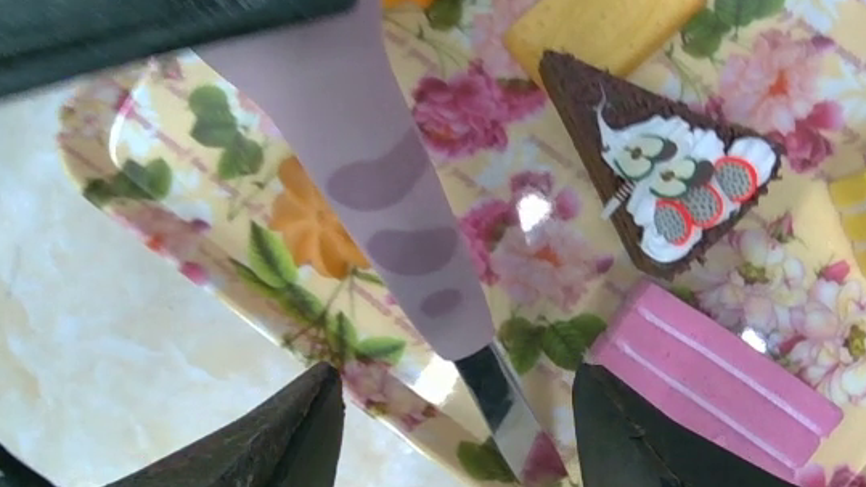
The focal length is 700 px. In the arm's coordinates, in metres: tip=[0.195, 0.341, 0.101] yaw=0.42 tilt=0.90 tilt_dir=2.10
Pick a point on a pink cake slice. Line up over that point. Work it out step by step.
Pink cake slice: pixel (712, 383)
Spot straight below the gripper: (500, 350)
Gap right in the picture ≈ 0.063 m
Gap up in the picture ≈ -0.007 m
Picture right, in the arm's axes = (cos(yaw), sin(yaw)) = (cos(0.42), sin(0.42)) = (0.913, 0.408)
Picture up, in the arm's axes = (-sin(yaw), cos(yaw)) = (-0.408, 0.913)
Move = gap right × picture right + gap up × picture up = 0.063 × (0.913, 0.408) + (-0.007) × (-0.408, 0.913) = (0.060, 0.019) m
New position = tip + move = (0.195, 0.341) + (0.060, 0.019) = (0.255, 0.360) m
Distance to move = √(0.060² + 0.019²) = 0.063 m
Lined up already (within 0.02 m)? 0.063 ≥ 0.02, so no
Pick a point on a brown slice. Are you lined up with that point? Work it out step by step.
Brown slice: pixel (575, 81)
Spot straight below the gripper: (500, 350)
Gap right in the picture ≈ 0.025 m
Gap up in the picture ≈ 0.074 m
Picture right, in the arm's axes = (cos(yaw), sin(yaw)) = (cos(0.42), sin(0.42)) = (0.913, 0.408)
Picture up, in the arm's axes = (-sin(yaw), cos(yaw)) = (-0.408, 0.913)
Move = gap right × picture right + gap up × picture up = 0.025 × (0.913, 0.408) + 0.074 × (-0.408, 0.913) = (-0.007, 0.078) m
New position = tip + move = (0.195, 0.341) + (-0.007, 0.078) = (0.188, 0.419) m
Distance to move = √((-0.007)² + 0.078²) = 0.078 m
Lined up (within 0.02 m)? 0.078 ≥ 0.02, so no
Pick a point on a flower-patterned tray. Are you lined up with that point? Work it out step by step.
Flower-patterned tray: pixel (863, 44)
Spot straight below the gripper: (500, 350)
Gap right in the picture ≈ 0.113 m
Gap up in the picture ≈ 0.096 m
Picture right, in the arm's axes = (cos(yaw), sin(yaw)) = (cos(0.42), sin(0.42)) = (0.913, 0.408)
Picture up, in the arm's axes = (-sin(yaw), cos(yaw)) = (-0.408, 0.913)
Move = gap right × picture right + gap up × picture up = 0.113 × (0.913, 0.408) + 0.096 × (-0.408, 0.913) = (0.064, 0.134) m
New position = tip + move = (0.195, 0.341) + (0.064, 0.134) = (0.259, 0.475) m
Distance to move = √(0.064² + 0.134²) = 0.148 m
Lined up (within 0.02 m)? 0.148 ≥ 0.02, so no
